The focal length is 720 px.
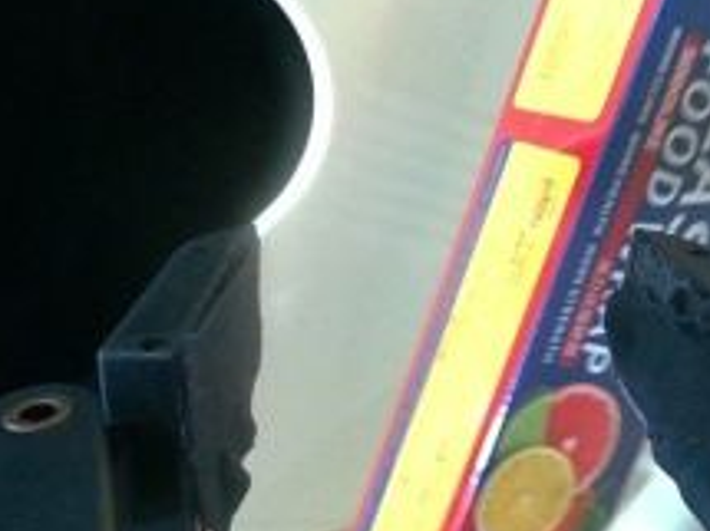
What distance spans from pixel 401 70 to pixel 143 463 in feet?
0.652

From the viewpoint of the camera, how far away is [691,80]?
171 mm

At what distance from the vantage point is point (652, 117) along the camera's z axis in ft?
0.568

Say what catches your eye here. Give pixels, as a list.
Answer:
- box (526, 351)

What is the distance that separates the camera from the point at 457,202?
26.9 cm

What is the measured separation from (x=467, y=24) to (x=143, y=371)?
0.702 ft

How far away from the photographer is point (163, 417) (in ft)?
0.242

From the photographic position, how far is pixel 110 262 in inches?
34.74

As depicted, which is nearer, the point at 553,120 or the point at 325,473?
the point at 553,120

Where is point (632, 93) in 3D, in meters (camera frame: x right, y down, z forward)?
(0.067, -0.042, 0.171)

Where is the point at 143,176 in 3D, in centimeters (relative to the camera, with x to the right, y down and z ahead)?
(-24.8, -10.5, 84.8)

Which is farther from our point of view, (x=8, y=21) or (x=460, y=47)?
(x=8, y=21)

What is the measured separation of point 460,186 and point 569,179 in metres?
0.085

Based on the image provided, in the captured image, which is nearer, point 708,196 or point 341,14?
point 708,196

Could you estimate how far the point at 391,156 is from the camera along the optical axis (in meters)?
0.256

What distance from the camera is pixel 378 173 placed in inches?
10.07

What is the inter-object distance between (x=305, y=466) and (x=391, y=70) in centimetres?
15.4

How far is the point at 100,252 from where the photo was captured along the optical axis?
2.875 ft
